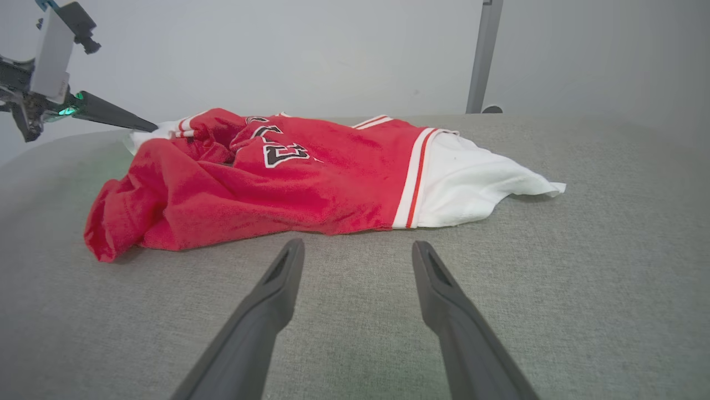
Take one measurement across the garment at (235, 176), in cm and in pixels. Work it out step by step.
Physical size ≈ 35.4 cm
Edge pixels: (100, 191), (486, 150)
Apparent size = √((486 − 100)² + (191 − 150)²) = 388 px
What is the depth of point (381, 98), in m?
0.555
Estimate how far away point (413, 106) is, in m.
0.560
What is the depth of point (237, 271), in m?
0.210
